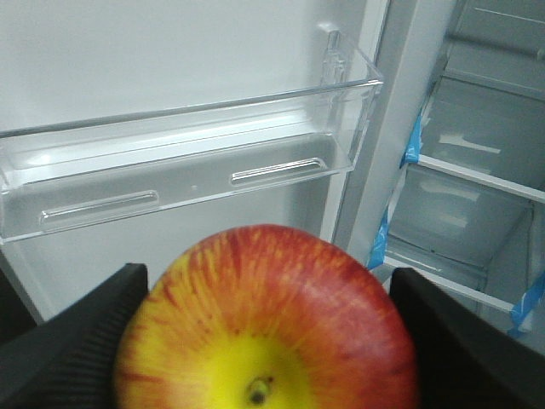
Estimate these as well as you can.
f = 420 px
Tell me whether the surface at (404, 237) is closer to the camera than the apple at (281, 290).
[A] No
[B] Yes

[A] No

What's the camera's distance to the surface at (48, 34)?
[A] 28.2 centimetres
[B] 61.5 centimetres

[A] 28.2 centimetres

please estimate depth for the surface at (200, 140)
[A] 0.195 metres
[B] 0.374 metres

[B] 0.374 metres

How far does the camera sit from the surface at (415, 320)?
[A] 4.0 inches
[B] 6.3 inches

[A] 4.0 inches

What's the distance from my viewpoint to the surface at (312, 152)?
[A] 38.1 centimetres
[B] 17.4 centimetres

[A] 38.1 centimetres

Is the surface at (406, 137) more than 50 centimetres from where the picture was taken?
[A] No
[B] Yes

[B] Yes

